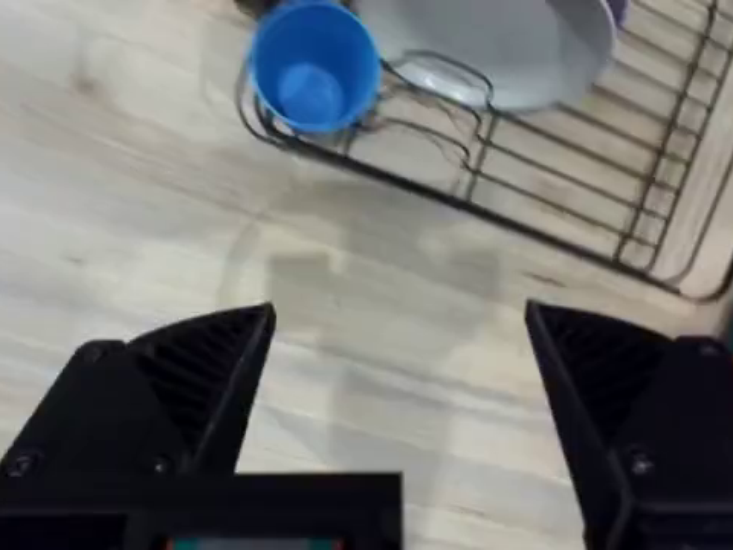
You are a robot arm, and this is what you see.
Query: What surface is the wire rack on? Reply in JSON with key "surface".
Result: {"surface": "light wood-grain surface"}
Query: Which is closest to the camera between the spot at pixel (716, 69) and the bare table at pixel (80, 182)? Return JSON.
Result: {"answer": "bare table at pixel (80, 182)"}
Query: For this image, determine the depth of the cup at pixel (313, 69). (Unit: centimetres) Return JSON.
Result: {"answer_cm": 42.5}
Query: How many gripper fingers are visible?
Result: Two fingers
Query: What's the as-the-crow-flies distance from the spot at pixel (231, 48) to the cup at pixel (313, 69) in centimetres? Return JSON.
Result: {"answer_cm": 7.0}
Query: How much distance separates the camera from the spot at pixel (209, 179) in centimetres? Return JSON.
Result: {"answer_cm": 44.8}
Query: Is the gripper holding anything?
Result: No, there is nothing between its fingers.
